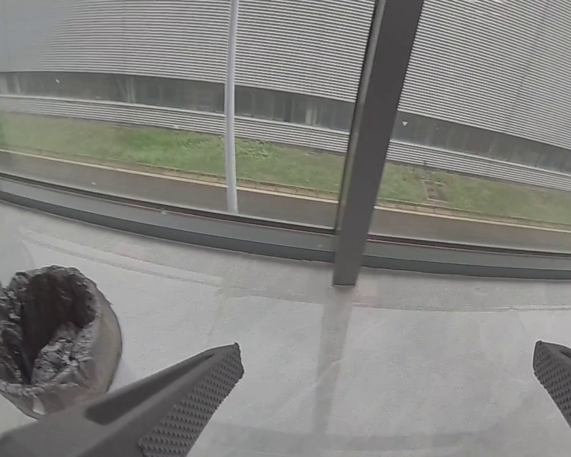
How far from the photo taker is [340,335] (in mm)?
698

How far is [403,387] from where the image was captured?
0.592m

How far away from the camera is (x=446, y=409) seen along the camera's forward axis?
0.542 metres

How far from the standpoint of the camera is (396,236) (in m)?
0.861

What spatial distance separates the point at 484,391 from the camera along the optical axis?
0.554 metres

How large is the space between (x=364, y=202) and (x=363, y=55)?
31.9 cm

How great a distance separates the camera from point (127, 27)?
2.188 feet

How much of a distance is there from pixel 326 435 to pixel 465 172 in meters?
0.684

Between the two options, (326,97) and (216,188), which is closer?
(326,97)

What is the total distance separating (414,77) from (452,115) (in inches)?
5.20

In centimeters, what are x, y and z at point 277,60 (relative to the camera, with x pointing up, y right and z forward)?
(36.5, -3.3, 64.5)

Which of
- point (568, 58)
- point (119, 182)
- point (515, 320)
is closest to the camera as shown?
point (568, 58)

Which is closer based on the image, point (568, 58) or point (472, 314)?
point (568, 58)

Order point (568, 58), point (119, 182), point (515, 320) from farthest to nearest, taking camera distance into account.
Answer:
1. point (119, 182)
2. point (515, 320)
3. point (568, 58)

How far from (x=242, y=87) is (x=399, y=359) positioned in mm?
710

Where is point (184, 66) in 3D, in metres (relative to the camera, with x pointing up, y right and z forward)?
(0.370, -0.257, 0.700)

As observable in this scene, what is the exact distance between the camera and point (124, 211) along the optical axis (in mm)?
940

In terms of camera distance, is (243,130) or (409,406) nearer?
(409,406)

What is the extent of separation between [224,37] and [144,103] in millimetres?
285

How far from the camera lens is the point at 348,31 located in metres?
0.570

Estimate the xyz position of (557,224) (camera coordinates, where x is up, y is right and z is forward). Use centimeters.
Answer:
(-0.8, 82.8, 72.9)

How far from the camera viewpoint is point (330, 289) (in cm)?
78.9

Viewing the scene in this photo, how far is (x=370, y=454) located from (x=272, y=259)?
52.3 cm
